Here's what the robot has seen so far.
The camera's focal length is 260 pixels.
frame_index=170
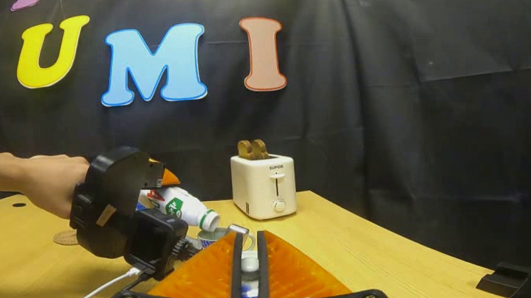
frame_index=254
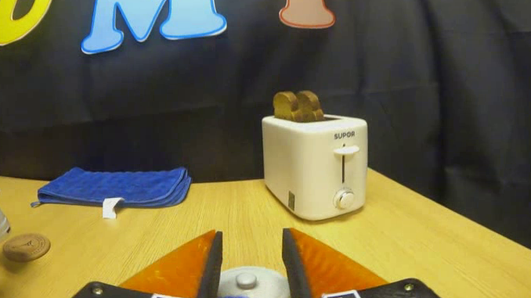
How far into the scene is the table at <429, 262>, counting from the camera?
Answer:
0.218 meters
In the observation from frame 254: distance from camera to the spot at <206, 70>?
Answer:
0.515 meters
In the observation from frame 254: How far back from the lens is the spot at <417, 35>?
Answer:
0.475 meters
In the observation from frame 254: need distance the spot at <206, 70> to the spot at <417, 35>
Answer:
0.532 meters
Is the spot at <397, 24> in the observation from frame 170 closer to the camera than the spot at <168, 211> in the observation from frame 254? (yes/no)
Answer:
no
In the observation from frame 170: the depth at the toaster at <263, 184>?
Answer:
0.573 meters
